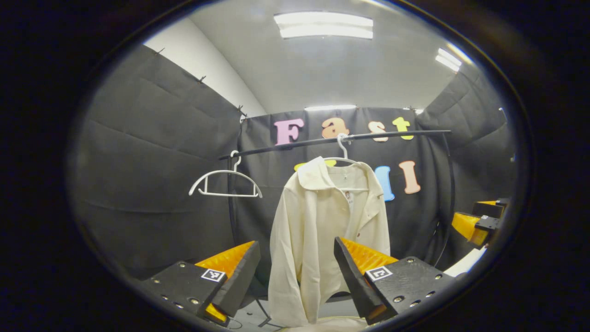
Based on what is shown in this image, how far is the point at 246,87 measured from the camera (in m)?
2.232

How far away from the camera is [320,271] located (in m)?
0.359

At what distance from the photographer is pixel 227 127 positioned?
1237 mm

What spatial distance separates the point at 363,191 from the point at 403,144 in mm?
923

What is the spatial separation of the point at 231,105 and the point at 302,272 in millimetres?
1631

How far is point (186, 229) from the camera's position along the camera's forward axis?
63.2cm

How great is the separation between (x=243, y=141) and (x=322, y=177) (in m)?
1.224

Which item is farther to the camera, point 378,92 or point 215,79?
point 378,92

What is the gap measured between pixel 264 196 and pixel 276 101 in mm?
2606

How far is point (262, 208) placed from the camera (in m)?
1.044

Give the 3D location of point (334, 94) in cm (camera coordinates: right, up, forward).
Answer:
(82.1, 169.3, 256.0)

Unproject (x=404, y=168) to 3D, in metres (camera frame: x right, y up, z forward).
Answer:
(0.892, -0.001, 0.944)

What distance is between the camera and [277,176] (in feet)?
3.862

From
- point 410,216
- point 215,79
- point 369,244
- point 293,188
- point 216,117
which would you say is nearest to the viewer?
point 293,188

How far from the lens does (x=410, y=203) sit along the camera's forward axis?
0.857 m

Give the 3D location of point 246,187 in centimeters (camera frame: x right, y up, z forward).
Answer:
(-37.7, -17.2, 111.7)

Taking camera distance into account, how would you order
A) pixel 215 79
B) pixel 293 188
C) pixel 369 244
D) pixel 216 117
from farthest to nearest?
pixel 215 79
pixel 216 117
pixel 369 244
pixel 293 188

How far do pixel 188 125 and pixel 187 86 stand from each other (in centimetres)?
38.8

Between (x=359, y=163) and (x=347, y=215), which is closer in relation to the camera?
(x=347, y=215)

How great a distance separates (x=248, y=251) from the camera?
4.83 inches

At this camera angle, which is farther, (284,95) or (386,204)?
(284,95)

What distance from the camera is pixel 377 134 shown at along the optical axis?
0.446m

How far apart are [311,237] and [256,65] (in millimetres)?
2769
